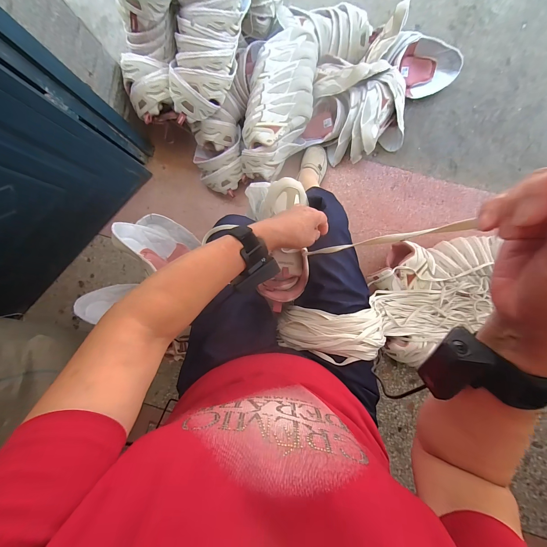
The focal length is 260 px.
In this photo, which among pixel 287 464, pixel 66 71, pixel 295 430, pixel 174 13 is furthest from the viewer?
pixel 174 13

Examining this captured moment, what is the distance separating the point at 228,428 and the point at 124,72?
0.979 metres

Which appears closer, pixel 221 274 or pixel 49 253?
pixel 221 274

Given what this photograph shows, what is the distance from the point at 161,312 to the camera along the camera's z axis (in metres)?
0.270

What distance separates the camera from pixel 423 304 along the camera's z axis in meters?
0.762

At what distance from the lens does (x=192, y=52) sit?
2.405ft

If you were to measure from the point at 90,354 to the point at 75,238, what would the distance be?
2.791 feet

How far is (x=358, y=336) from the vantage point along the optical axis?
447mm

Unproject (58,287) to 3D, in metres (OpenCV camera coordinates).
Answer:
(-0.797, 0.051, 0.976)

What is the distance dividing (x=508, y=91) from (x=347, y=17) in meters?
0.670

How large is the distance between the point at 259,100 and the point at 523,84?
3.432ft

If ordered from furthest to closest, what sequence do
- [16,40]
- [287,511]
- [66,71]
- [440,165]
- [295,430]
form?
[440,165], [66,71], [16,40], [295,430], [287,511]

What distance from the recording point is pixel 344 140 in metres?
0.860

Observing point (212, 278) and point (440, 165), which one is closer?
point (212, 278)

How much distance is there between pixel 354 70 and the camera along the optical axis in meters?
0.811

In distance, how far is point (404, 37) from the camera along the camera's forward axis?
861 millimetres

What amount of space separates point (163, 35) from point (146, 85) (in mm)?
152

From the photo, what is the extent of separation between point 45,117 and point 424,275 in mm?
1010

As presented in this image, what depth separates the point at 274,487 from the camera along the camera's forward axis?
0.183 metres

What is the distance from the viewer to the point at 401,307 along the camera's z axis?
758mm

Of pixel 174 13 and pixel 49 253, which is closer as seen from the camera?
pixel 174 13

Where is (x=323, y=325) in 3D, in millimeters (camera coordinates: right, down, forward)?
(87, 90, 454)

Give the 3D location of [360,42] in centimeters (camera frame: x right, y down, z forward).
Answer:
(29.3, -78.2, 89.2)
